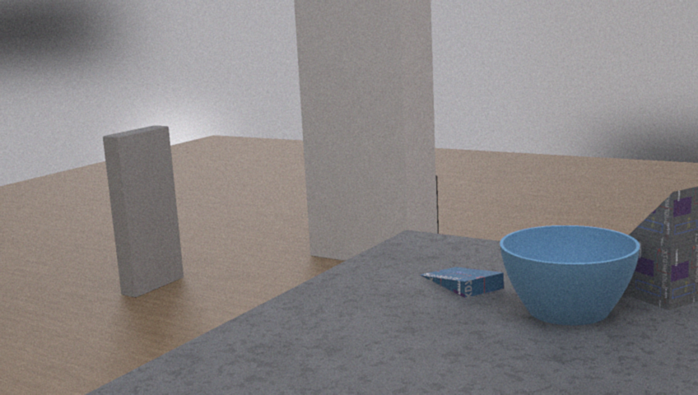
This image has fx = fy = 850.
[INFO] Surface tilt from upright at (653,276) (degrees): 0
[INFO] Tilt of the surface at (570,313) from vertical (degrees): 29
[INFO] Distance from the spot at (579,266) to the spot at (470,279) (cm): 17
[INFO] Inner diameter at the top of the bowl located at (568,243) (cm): 14
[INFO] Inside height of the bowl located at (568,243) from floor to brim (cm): 7
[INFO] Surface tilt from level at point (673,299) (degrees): 90
